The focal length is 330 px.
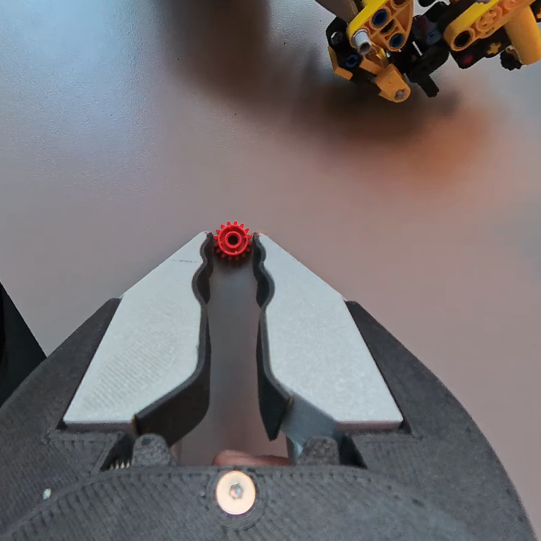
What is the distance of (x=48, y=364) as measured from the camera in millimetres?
69

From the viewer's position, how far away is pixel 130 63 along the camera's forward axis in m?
0.15

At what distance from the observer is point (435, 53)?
13.9 centimetres

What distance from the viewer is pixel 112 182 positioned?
0.481 ft

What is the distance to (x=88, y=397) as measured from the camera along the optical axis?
64 millimetres

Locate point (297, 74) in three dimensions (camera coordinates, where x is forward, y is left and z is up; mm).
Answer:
(164, -12, 97)

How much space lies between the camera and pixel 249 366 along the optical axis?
0.500 feet

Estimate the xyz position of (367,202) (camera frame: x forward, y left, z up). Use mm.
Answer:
(166, -45, 33)

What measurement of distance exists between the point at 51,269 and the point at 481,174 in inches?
8.39

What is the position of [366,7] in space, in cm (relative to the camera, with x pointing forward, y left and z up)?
(12.5, -3.4, 9.7)

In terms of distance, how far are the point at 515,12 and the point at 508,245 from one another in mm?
99

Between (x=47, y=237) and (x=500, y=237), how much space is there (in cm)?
21.8

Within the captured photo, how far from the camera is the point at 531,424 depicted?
173 mm

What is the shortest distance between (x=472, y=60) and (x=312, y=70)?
6.7cm

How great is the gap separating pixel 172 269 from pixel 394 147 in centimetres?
12.8

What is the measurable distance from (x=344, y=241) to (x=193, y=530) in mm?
136

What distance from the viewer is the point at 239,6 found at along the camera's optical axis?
0.528 feet

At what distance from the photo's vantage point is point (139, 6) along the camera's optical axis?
153mm
